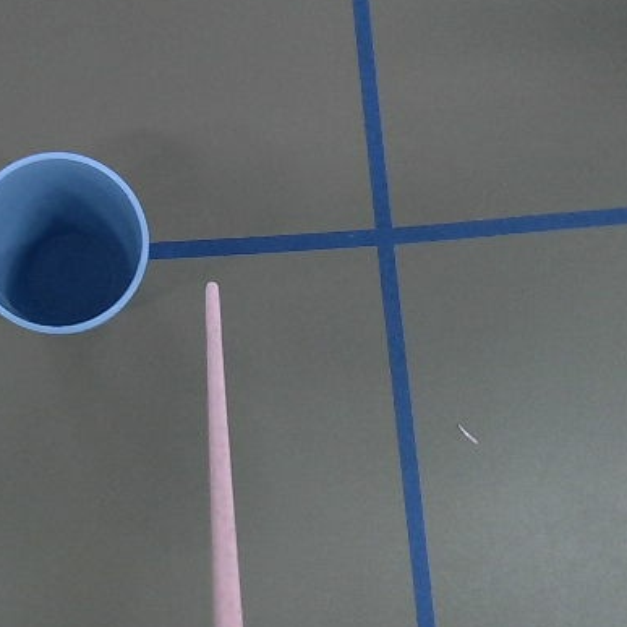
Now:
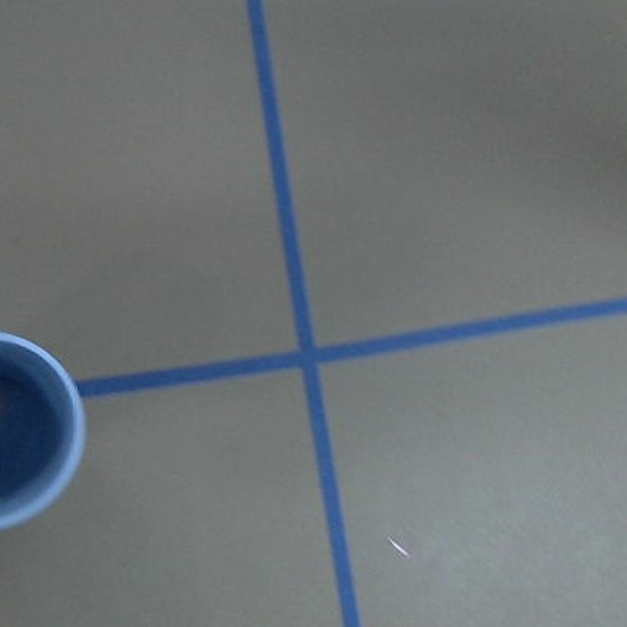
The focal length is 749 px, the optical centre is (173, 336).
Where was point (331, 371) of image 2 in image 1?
[406, 252]
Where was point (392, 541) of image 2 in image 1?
[461, 428]
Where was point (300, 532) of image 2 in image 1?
[365, 408]
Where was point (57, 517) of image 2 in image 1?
[127, 369]
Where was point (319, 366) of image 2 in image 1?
[395, 247]
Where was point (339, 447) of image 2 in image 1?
[411, 329]
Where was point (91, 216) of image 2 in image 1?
[177, 87]
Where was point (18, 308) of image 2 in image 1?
hidden
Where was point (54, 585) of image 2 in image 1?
[120, 432]
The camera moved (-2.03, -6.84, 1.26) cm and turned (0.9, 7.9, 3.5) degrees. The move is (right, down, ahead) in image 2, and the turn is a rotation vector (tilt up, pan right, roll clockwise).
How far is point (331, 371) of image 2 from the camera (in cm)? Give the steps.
Same point in image 1: (406, 252)
Lens distortion: small
Corrected for the turn = (406, 252) rotated by (-0.9, -7.9, -3.5) degrees = (292, 256)
Parallax in y = 256 - 371 = -115 px
Pixels from centre = 256 - 336 = -80 px
Depth = (focal length * move down - pixels from centre * move ahead) / parallax = (749 * (-6.84) - (-80) * 1.26) / (-115) = (-5123.16 - (-100.8)) / (-115) = -5022.36 / (-115) = 43.7 cm
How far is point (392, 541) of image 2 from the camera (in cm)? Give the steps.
Same point in image 1: (461, 428)
Lens distortion: small
Corrected for the turn = (461, 428) rotated by (-0.9, -7.9, -3.5) degrees = (353, 422)
Parallax in y = 422 - 541 = -119 px
Pixels from centre = 422 - 336 = 86 px
Depth = (focal length * move down - pixels from centre * move ahead) / parallax = (749 * (-6.84) - 86 * 1.26) / (-119) = (-5123.16 - 108.36) / (-119) = -5231.52 / (-119) = 44.0 cm
